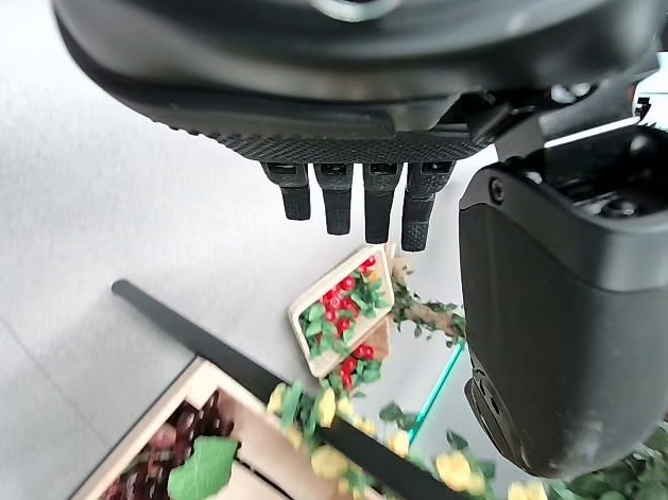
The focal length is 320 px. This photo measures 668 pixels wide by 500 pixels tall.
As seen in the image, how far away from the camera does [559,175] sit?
0.065 metres

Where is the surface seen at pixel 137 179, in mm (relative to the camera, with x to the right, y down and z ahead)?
(-359, -128, 619)

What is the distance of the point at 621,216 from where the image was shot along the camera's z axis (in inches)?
2.26

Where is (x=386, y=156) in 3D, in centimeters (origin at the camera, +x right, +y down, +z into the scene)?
(1.4, -2.6, 8.9)

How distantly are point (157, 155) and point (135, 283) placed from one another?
252 millimetres

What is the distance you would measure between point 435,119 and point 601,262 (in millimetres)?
41

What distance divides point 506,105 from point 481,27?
20 millimetres

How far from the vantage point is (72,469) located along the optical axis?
63.5cm

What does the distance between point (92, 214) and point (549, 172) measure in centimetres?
68.9

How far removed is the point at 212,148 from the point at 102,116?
0.641 feet

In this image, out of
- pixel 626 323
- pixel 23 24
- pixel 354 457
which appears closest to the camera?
pixel 626 323

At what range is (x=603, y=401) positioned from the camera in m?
0.069

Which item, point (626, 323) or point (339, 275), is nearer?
point (626, 323)

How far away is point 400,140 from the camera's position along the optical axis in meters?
0.080

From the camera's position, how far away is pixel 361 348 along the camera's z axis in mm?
1269

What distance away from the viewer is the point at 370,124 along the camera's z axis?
6.2 centimetres

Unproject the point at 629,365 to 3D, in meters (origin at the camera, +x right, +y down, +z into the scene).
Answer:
(0.062, 0.024, 0.064)

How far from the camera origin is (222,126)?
0.231ft

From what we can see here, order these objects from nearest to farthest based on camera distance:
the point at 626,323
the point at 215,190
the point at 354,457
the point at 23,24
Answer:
the point at 626,323, the point at 354,457, the point at 23,24, the point at 215,190

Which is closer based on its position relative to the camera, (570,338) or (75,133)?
(570,338)

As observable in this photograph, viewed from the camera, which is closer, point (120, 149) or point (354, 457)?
point (354, 457)

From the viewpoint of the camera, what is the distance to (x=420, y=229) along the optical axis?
0.160 meters

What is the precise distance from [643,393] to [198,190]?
2.451 ft
